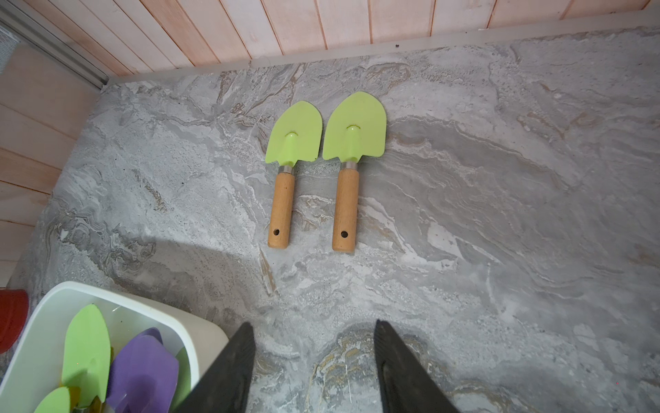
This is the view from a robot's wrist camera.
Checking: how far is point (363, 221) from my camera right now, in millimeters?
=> I'd say 245 mm.
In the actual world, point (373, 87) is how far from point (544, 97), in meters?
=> Roughly 0.169 m.
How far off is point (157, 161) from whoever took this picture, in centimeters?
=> Its depth is about 37.4 cm.
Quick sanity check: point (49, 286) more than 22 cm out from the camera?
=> yes
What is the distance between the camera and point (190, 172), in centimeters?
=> Somewhere near 34.4 cm.
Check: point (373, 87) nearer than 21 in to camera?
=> yes
